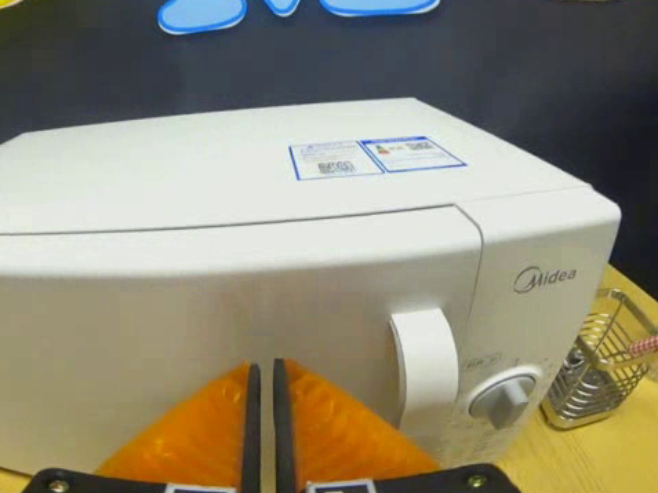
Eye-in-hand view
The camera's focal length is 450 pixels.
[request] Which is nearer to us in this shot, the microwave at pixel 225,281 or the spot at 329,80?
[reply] The microwave at pixel 225,281 is nearer.
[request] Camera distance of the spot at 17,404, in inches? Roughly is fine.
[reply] About 7 inches from the camera.
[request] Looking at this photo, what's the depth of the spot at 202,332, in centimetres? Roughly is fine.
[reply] Roughly 15 centimetres from the viewpoint.
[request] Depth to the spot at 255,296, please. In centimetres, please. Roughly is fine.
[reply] Looks like 14 centimetres.
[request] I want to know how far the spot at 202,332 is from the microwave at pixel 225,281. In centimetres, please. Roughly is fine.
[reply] They're about 3 centimetres apart.
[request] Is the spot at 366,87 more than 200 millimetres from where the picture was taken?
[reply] Yes.
